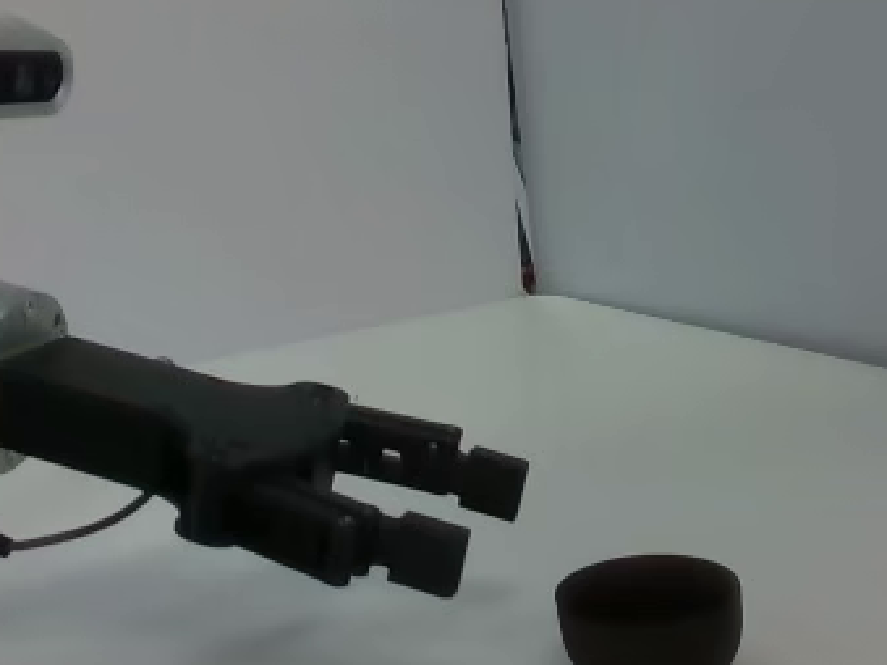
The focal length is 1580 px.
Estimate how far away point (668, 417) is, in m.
0.714
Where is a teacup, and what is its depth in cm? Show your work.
Location: (652, 629)
Edges: (561, 630), (741, 630)
Apparent size = 741 − 561 = 180 px
Real size ≈ 4.9 cm
Distance = focal length × real size / apparent size = 1580 × 4.9 / 180 = 43.0 cm
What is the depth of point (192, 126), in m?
0.870
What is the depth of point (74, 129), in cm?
83.7
